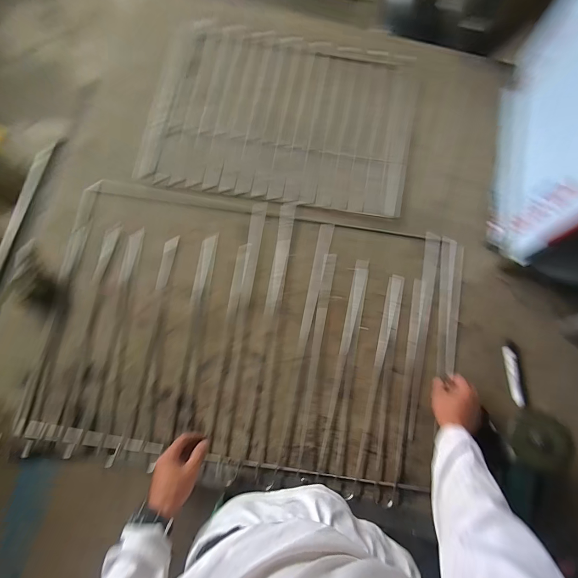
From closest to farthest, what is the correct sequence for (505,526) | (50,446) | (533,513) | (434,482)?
(505,526) → (434,482) → (533,513) → (50,446)

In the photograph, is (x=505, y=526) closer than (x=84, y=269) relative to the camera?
Yes

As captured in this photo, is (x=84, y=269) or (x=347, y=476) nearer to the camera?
(x=347, y=476)

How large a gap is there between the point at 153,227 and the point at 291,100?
1.593 ft

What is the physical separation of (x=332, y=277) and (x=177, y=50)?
2.452 ft

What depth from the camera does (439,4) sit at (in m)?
1.001

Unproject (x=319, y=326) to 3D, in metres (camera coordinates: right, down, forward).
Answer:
(0.069, 0.088, 0.684)

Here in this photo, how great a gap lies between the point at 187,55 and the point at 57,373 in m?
0.860

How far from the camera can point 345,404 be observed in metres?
0.638

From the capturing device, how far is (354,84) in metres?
0.876

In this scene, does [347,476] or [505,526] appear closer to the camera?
[505,526]

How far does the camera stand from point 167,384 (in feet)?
2.152

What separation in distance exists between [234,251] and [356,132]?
0.438 m

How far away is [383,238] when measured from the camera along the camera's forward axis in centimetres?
74.2

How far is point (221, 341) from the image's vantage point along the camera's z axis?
0.680 m

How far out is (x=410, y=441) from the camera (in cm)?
62.2

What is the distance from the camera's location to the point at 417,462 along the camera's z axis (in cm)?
60.8

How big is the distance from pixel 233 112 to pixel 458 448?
2.972ft

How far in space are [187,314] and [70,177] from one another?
0.464 meters

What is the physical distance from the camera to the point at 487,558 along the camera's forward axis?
29.5 centimetres

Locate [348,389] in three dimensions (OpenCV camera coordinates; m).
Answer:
(0.129, 0.219, 0.647)

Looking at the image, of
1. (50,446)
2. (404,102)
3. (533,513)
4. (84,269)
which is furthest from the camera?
(404,102)

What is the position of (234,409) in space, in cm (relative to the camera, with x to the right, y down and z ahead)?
(-11.4, 25.7, 63.9)
